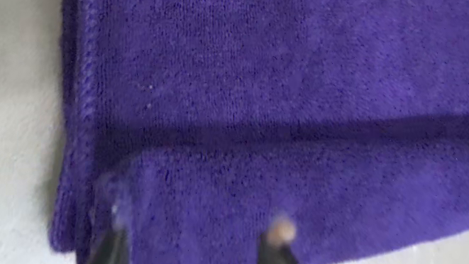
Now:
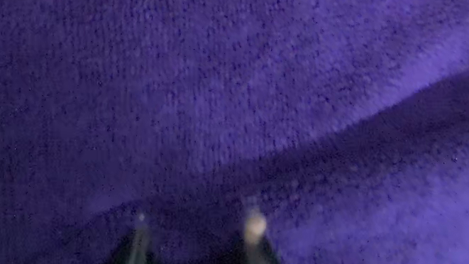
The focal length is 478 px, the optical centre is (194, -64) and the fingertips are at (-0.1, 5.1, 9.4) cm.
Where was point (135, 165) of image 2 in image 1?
[220, 115]
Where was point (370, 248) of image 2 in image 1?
[369, 196]
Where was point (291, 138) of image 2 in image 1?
[307, 120]
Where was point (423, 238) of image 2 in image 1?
[399, 198]
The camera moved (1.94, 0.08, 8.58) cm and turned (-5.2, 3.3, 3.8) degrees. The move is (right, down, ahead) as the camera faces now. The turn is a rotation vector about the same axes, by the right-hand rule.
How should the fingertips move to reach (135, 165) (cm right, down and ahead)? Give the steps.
Same point in image 1: (220, 115)
Lens distortion: small
With the camera's turn undone = (220, 115) rotated by (5.2, -3.3, -3.8) degrees = (202, 66)
Disparity in y = 66 - 165 = -99 px
Pixels from centre = 66 - (-64) = 130 px
Depth = (focal length · move down - pixels from centre · move ahead) / disparity = (478 · 0.08 - 130 · 8.58) / (-99) = (38.24 - 1115.4) / (-99) = -1077.16 / (-99) = 10.9 cm
Right of the camera ≈ -1.3 cm
Down from the camera ≈ 4.9 cm
Offset = (right, down, depth) - fingertips = (-1.3, 4.9, 10.9) - (-0.1, 5.1, 9.4) = (-1.2, -0.2, 1.5) cm
Would the fingertips close on that exact spot? maybe
